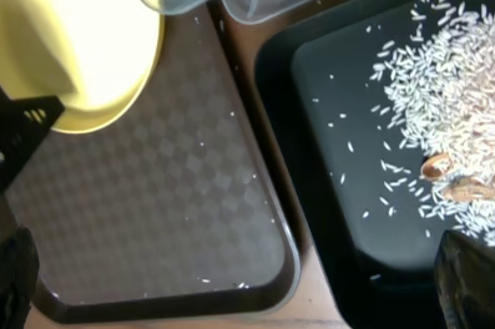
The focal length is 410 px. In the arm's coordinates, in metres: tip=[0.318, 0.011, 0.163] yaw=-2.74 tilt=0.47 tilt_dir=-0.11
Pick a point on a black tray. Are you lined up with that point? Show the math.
Black tray: at (316, 61)
Spot straight below the gripper: (343, 123)
Gap right in the image ≈ -0.018 m
Gap up in the image ≈ 0.036 m
Image right, in the arm's axes = (cos(yaw), sin(yaw)) = (cos(-2.74), sin(-2.74)) = (-0.920, -0.391)
Image up, in the arm's axes = (-sin(yaw), cos(yaw)) = (0.391, -0.920)
Move = gap right * image right + gap up * image up = -0.018 * (-0.920, -0.391) + 0.036 * (0.391, -0.920) = (0.031, -0.026) m
Goal = tip + move = (0.318, 0.011) + (0.031, -0.026) = (0.349, -0.015) m
Distance to move = sqrt(0.031^2 + (-0.026)^2) = 0.040 m
Lined up (within 0.02 m)? 0.040 >= 0.02, so no
